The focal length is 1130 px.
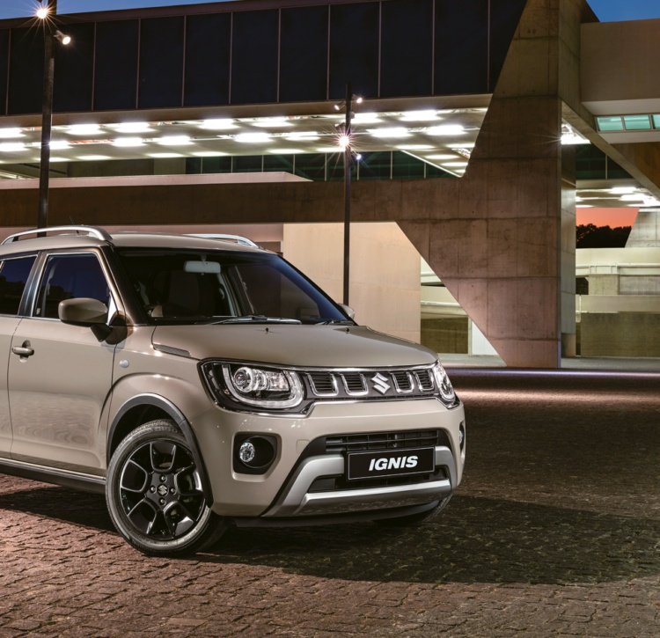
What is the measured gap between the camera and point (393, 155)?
40219mm

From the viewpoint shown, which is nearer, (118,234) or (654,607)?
(654,607)

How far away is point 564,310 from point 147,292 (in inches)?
1243

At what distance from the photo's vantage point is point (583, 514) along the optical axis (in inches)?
314

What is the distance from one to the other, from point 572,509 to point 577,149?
2169 inches

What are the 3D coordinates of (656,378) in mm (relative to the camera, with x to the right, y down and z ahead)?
(8618, 1577, 29719)

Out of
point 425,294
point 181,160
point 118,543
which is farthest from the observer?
point 425,294

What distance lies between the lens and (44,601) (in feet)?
17.4

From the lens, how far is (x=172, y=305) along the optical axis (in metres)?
7.02

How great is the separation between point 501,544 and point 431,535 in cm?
49

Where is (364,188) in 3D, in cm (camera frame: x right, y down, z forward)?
(121, -452, 3909)

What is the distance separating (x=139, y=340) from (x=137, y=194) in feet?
119

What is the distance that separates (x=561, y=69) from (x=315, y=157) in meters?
9.49

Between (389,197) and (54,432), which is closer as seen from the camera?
(54,432)

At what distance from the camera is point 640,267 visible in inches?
2881

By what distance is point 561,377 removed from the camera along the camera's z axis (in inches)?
1141

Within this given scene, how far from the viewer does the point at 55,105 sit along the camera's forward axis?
41.7 metres

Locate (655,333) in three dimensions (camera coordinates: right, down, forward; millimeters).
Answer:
(19000, 874, 65875)

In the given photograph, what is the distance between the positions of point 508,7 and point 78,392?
3272 cm

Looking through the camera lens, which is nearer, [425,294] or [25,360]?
[25,360]

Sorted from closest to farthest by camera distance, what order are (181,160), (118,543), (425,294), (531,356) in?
(118,543), (531,356), (181,160), (425,294)

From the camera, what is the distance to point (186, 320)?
6.71m

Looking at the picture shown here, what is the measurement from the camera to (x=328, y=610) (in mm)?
5164
